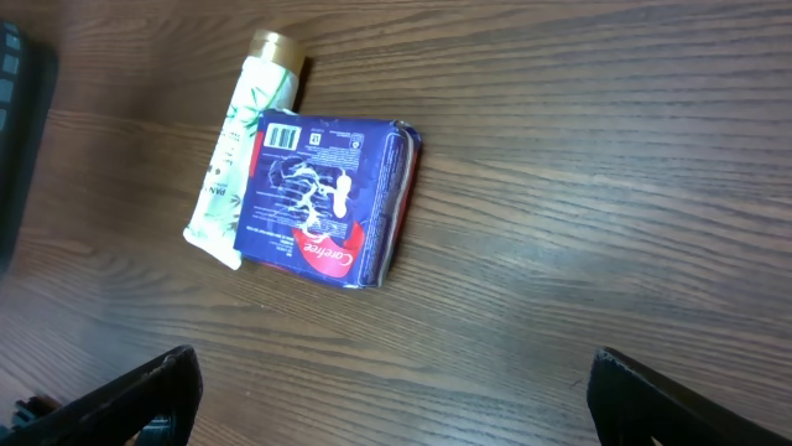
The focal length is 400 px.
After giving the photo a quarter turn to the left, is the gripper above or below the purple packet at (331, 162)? above
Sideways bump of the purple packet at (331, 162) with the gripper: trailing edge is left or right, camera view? right
